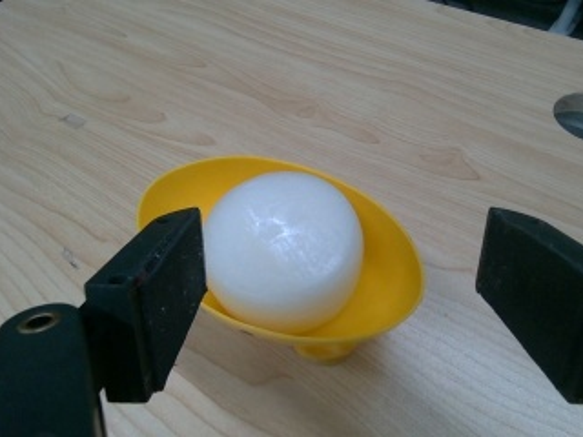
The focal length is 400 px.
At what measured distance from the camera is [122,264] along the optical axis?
0.241 feet

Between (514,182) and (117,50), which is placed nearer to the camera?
(514,182)

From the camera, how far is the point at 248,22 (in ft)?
1.182

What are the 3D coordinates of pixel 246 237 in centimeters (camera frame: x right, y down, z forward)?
(-1.7, 0.7, 15.2)

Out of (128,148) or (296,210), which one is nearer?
(296,210)

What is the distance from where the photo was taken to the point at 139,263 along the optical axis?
0.073 meters

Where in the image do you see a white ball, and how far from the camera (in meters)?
(283, 248), 0.148 meters

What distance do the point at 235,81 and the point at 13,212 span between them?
7.03 inches

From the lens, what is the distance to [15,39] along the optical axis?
38.4cm

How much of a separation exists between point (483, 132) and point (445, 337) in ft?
0.478

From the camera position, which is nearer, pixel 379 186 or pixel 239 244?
pixel 239 244

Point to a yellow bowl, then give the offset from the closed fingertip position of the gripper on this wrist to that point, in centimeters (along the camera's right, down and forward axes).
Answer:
[392, 264], offset (2.7, 1.2, 4.8)

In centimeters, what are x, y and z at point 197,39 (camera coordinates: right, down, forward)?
(-8.3, -15.9, 35.3)

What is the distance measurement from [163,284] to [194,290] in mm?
15

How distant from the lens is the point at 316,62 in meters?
0.317

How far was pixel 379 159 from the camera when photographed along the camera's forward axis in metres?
0.253

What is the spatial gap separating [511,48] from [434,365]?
0.858 feet

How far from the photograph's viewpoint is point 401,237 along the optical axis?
158 millimetres

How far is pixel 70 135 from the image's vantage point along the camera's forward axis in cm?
29.7
